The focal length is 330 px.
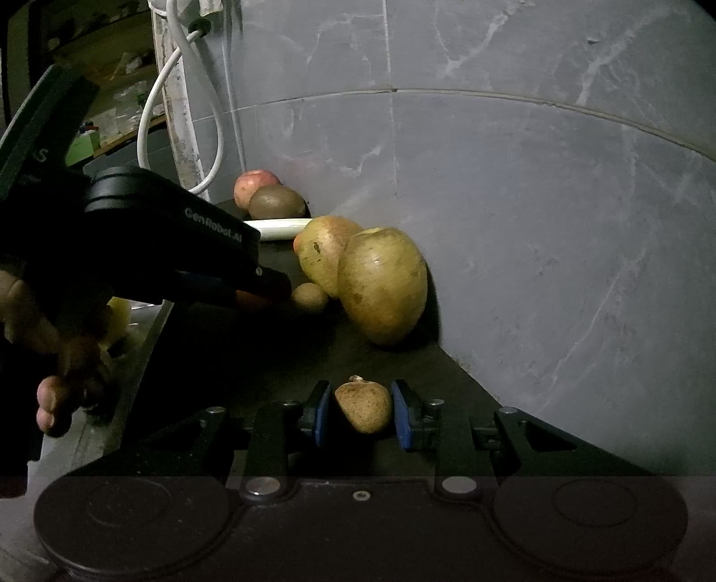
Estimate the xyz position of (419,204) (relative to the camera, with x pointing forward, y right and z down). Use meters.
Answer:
(0.176, 0.032, -0.058)

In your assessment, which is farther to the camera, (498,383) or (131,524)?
(498,383)

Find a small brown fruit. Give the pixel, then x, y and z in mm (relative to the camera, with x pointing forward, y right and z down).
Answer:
[364, 405], at (127, 1, 37)

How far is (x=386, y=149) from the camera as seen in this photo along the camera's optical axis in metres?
0.184

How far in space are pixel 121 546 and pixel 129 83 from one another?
2.108 m

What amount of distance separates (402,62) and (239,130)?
1.885 ft

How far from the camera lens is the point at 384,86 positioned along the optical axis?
15.8 cm

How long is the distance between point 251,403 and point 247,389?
0.012 meters

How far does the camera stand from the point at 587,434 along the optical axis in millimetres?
117

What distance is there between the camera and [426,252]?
188 millimetres

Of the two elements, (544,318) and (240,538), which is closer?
(240,538)

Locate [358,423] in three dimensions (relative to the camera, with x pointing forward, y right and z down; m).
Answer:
(0.127, -0.001, 0.044)

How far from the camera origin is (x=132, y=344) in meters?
0.219

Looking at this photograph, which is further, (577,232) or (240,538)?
(577,232)

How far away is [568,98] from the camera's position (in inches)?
3.06

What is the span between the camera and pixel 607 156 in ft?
0.249

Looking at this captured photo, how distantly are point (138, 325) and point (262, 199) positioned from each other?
0.181 meters

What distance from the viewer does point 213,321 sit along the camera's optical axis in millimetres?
236
